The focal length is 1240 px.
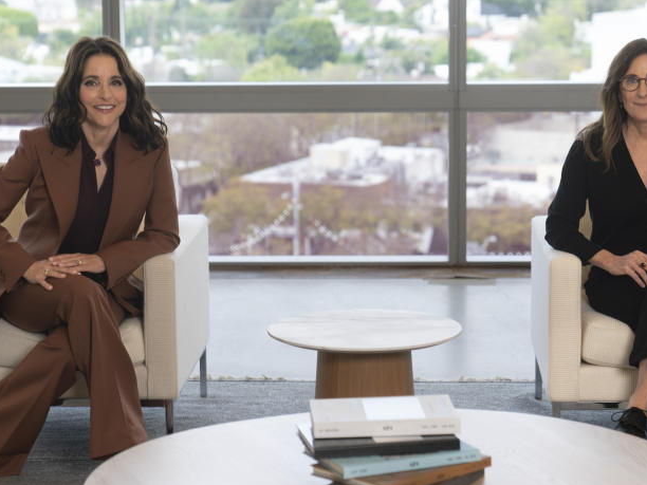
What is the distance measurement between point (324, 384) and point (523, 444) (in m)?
1.01

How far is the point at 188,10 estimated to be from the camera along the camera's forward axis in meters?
6.51

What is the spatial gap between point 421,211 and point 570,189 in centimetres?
269

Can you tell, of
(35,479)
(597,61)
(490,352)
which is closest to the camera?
(35,479)

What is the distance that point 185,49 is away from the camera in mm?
6526

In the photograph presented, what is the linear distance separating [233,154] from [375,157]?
2.47ft

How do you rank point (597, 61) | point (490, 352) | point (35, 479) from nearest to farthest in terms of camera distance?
point (35, 479) < point (490, 352) < point (597, 61)

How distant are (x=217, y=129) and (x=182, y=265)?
9.30ft

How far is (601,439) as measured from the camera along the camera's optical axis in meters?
2.62

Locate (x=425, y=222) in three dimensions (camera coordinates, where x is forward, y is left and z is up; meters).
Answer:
(6.63, -0.54, 0.11)

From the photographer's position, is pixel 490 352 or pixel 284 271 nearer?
pixel 490 352

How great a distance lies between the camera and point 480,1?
6.43 metres

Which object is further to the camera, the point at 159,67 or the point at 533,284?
the point at 159,67

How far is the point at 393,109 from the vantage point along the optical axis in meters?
6.48

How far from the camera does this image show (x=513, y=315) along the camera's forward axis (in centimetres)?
552

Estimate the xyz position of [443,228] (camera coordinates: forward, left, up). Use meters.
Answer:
(6.62, -0.64, 0.07)

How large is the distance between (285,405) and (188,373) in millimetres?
430

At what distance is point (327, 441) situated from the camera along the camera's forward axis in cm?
235

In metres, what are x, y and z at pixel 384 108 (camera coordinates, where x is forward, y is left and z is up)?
(6.48, -0.32, 0.70)

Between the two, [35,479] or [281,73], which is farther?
[281,73]

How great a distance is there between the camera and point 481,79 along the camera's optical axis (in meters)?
6.49

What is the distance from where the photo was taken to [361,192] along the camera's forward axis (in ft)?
21.7

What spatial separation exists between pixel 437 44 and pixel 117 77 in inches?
115
